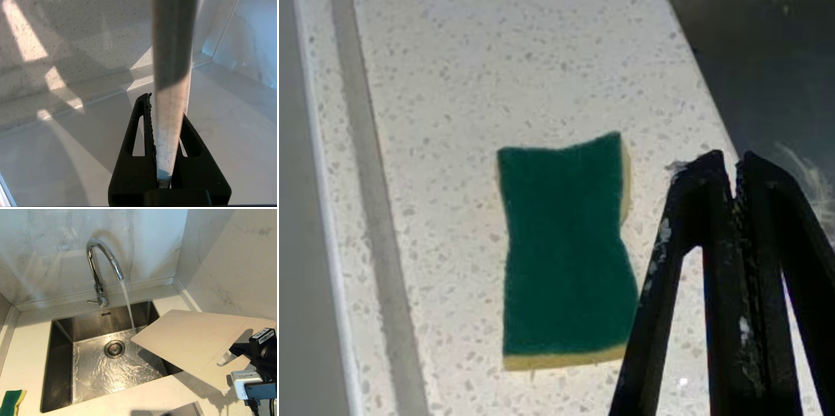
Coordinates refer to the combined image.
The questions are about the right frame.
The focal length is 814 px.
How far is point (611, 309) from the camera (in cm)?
32.3
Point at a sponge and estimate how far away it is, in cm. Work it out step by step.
Position in the image: (565, 246)
Edge pixels: (507, 253), (627, 250)
Size in pixels = sqrt((627 - 507)**2 + (253 - 250)**2) = 120 px
Physical size ~ 5.1 cm
Depth = focal length * physical size / size in pixels = 814 * 5.1 / 120 = 34.6 cm
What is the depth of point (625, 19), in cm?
40.4
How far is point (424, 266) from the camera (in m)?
0.35
